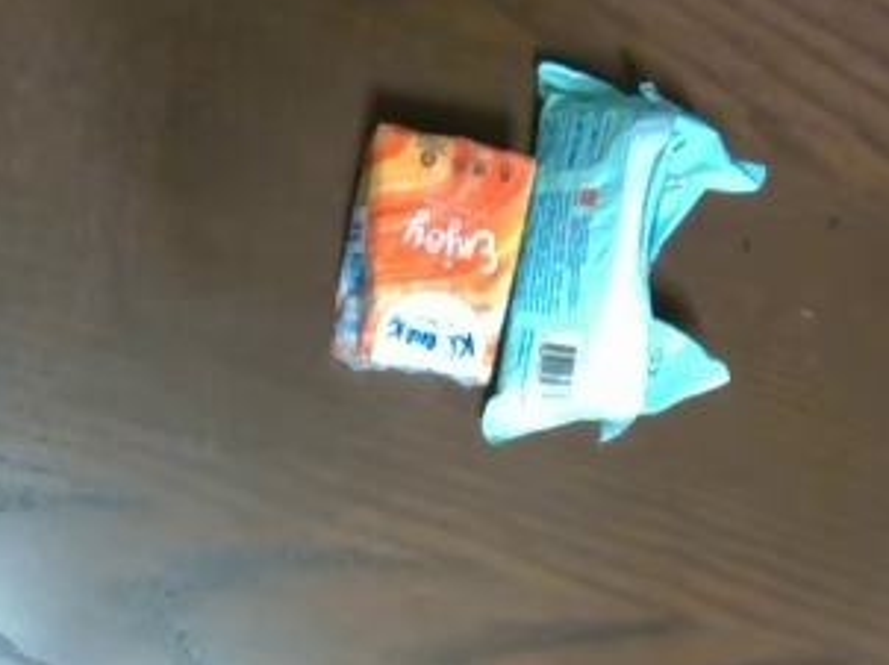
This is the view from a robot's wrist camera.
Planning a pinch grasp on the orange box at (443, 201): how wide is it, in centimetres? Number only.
5.3

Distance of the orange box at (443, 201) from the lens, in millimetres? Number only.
297

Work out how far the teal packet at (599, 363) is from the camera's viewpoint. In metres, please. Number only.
0.314

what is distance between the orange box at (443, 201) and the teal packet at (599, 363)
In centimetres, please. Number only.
7.3

